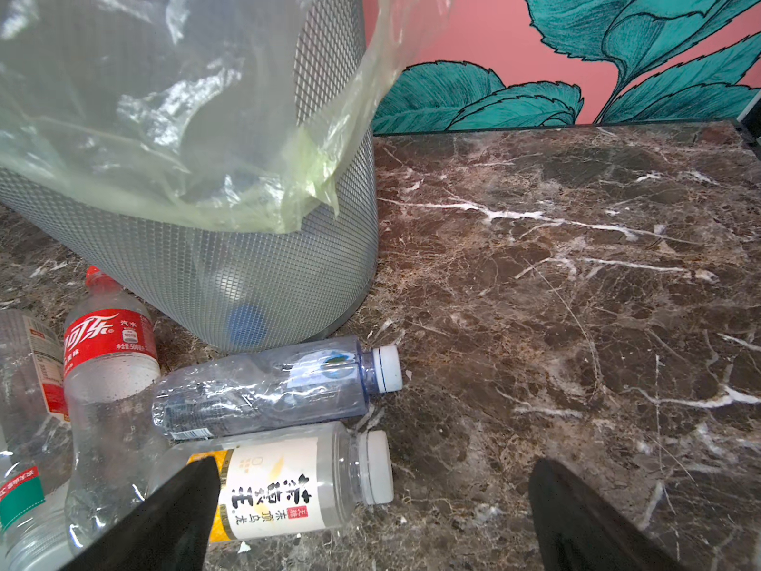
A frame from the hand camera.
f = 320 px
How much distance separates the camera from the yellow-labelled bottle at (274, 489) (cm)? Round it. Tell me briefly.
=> 19 cm or so.
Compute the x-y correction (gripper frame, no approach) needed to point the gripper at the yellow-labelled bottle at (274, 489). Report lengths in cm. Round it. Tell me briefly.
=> It's 5 cm to the left and 9 cm down.
